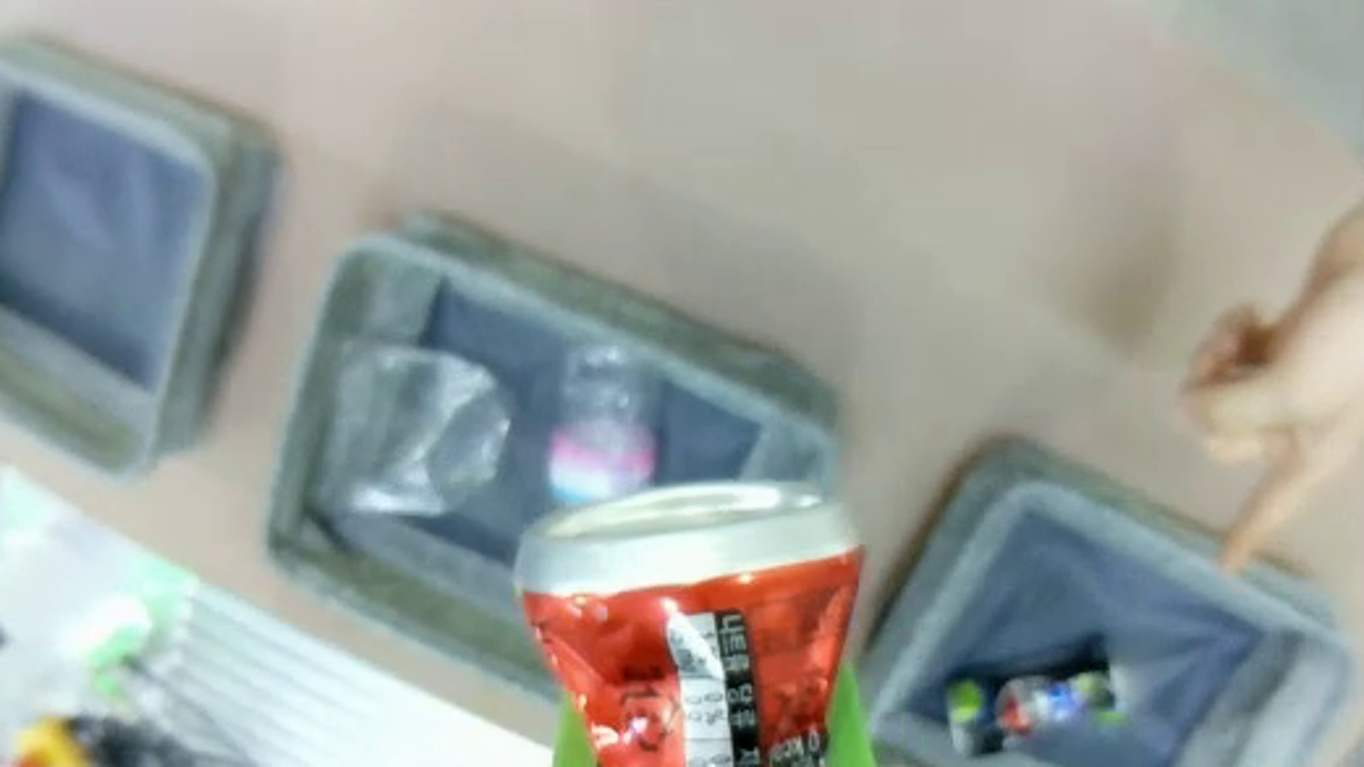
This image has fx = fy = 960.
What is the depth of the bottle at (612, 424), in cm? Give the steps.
Real span ≈ 5.4 cm
Endpoints: (557, 422), (654, 426)
Span in the image = √((654 − 557)² + (426 − 422)²) = 97 px
Depth = focal length × real span ÷ span in the image = 960 × 5.4 ÷ 97 = 53.4 cm
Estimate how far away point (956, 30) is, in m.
0.471
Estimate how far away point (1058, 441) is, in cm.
54.0
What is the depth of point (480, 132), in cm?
51.4
